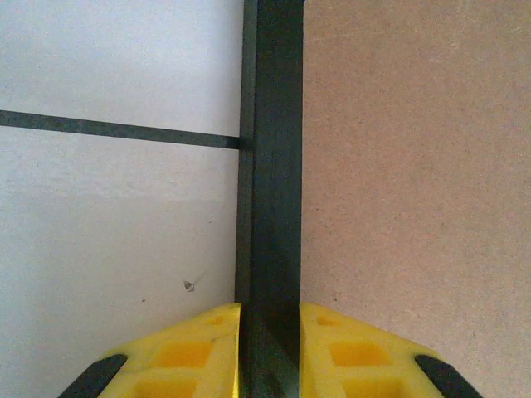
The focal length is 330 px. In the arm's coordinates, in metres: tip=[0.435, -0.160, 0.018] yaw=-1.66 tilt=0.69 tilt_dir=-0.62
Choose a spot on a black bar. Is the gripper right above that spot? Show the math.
Black bar: pixel (270, 174)
Going straight down, the gripper lands at: (268, 320)
Error right in the picture ≈ -0.004 m
Error up in the picture ≈ 0.041 m
Picture right, in the arm's axes = (cos(yaw), sin(yaw)) = (cos(-1.66), sin(-1.66)) = (-0.089, -0.996)
Picture up, in the arm's axes = (-sin(yaw), cos(yaw)) = (0.996, -0.089)
Move = error right * picture right + error up * picture up = -0.004 * (-0.089, -0.996) + 0.041 * (0.996, -0.089) = (0.041, 0.000) m
New position = tip + move = (0.435, -0.160) + (0.041, 0.000) = (0.476, -0.160) m
Length of the move = sqrt(0.041^2 + 0.000^2) = 0.041 m
Lined up (within 0.02 m)? 0.041 >= 0.02, so no
